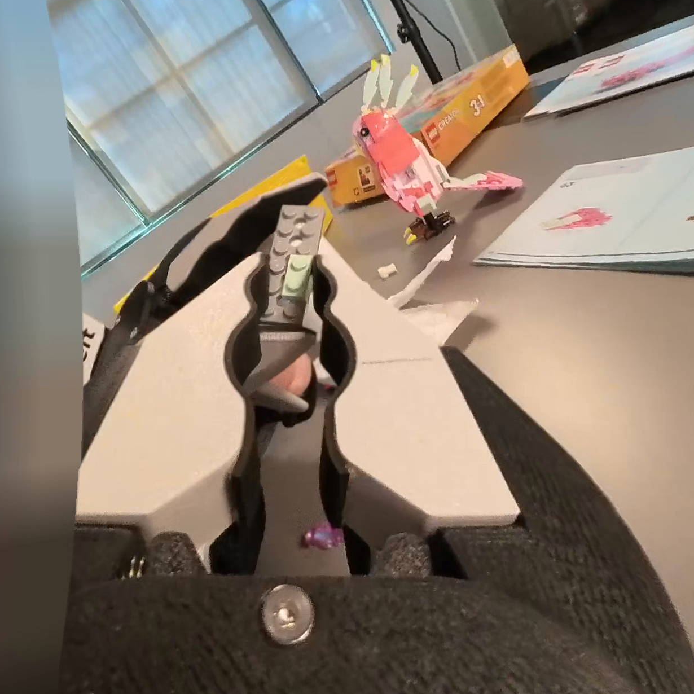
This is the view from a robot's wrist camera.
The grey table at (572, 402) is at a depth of 8.7 inches.
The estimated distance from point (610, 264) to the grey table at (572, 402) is 4.0 inches.
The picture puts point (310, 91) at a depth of 123.1 inches.
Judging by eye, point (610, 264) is 10.8 inches from the camera.
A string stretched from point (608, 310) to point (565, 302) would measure 1.0 inches.
